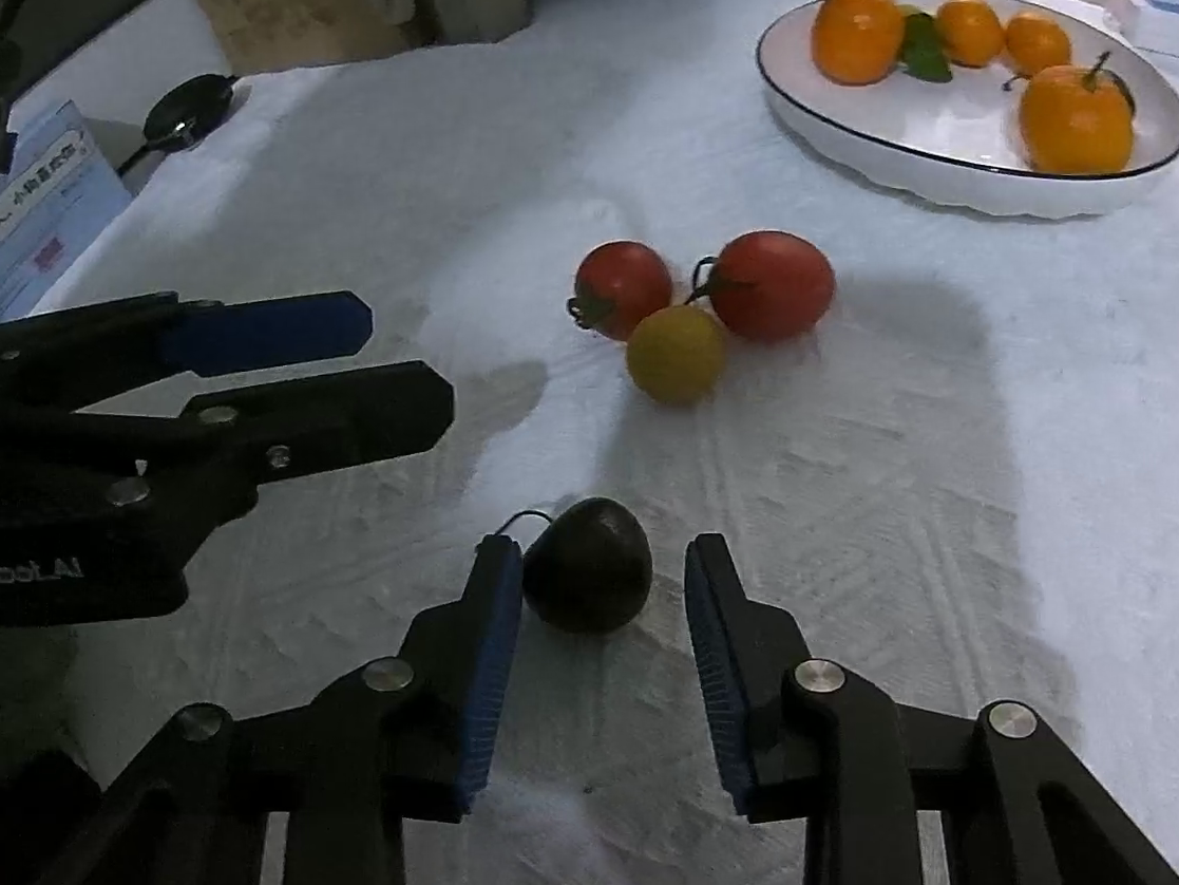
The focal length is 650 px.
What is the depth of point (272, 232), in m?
0.280
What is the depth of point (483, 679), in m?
0.081
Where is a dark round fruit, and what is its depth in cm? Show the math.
Pixel: (590, 564)
Edges: (535, 610), (644, 532)
Size in the image = sqrt((644 - 535)^2 + (610 - 532)^2) = 134 px
Actual size: about 2.5 cm
Distance from the camera = focal length * actual size / size in the image = 650 * 2.5 / 134 = 12.1 cm
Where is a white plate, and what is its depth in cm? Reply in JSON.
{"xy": [931, 136], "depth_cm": 20.8}
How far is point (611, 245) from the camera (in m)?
0.178
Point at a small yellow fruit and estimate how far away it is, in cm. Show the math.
Pixel: (674, 355)
Edges: (676, 305), (676, 407)
Size in the image = 407 - 305 = 102 px
Actual size: about 2.5 cm
Distance from the camera = focal length * actual size / size in the image = 650 * 2.5 / 102 = 15.9 cm
